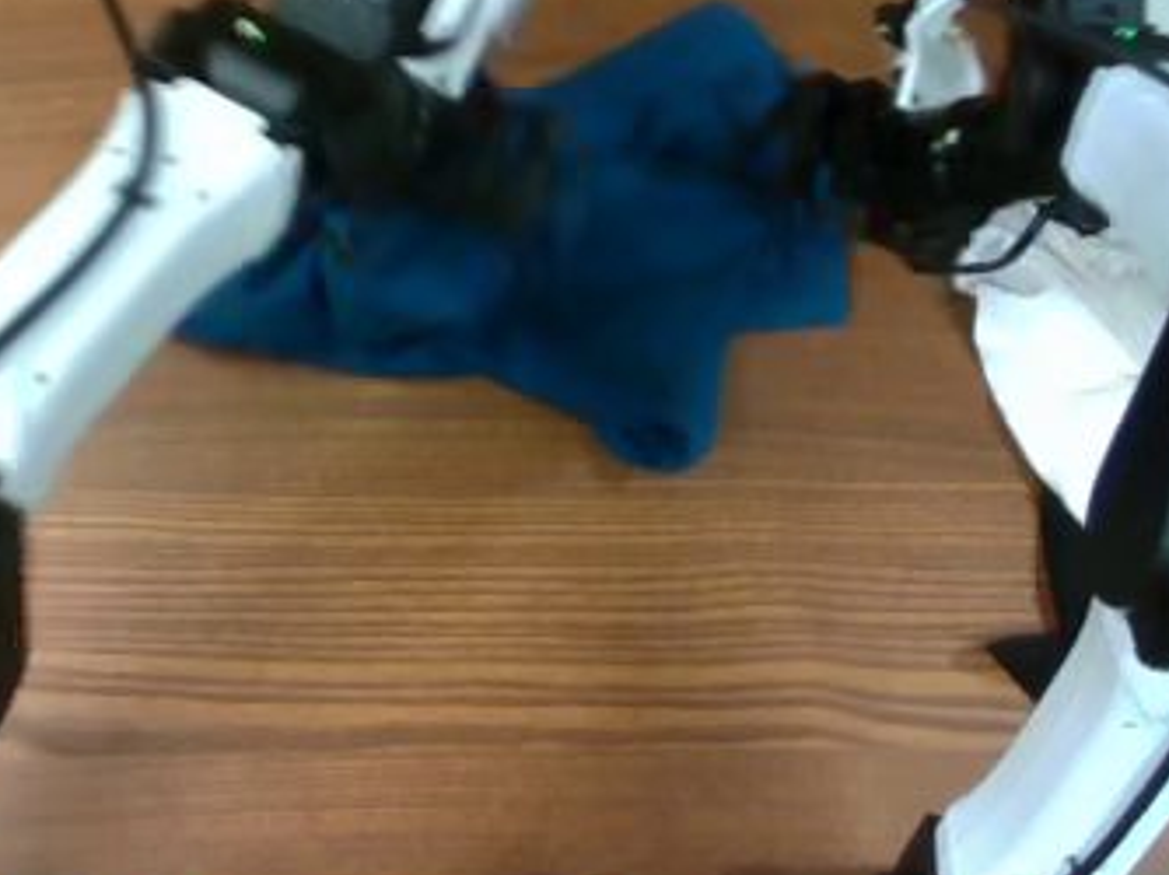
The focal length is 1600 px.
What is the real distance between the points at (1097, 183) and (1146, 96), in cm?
4.0
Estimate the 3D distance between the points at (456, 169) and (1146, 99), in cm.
28.7
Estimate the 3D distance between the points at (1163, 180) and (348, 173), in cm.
30.8
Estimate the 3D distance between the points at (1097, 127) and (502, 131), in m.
0.249
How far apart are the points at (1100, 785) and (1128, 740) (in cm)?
2.9
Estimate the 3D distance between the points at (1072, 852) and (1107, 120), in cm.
29.3
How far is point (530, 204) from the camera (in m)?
0.744
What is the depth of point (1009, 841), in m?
0.640
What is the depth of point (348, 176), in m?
0.612
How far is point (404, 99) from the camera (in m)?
0.688
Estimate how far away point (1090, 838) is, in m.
0.615
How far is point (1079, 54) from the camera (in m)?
0.680
